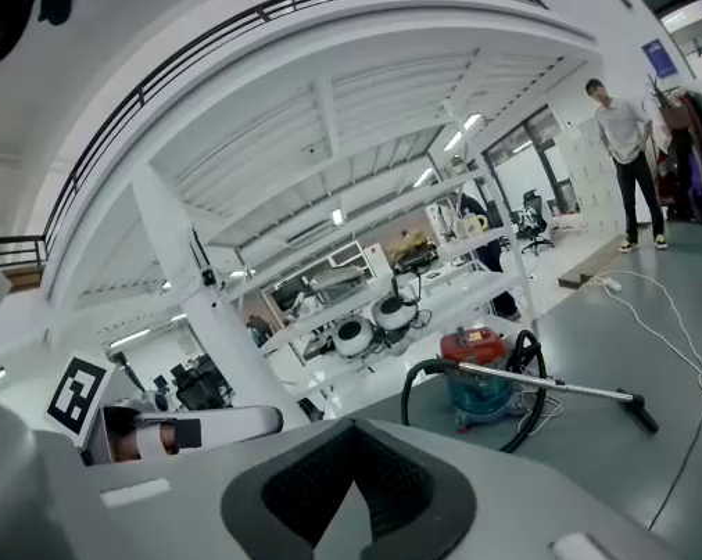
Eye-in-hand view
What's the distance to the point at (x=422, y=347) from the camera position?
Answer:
approximately 6.7 ft
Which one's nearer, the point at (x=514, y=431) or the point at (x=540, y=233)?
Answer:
the point at (x=514, y=431)
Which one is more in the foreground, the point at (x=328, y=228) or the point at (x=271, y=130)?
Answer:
the point at (x=271, y=130)
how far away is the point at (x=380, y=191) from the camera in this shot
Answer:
approximately 16.7 ft
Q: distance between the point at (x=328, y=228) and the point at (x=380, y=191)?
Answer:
approximately 5.2 ft
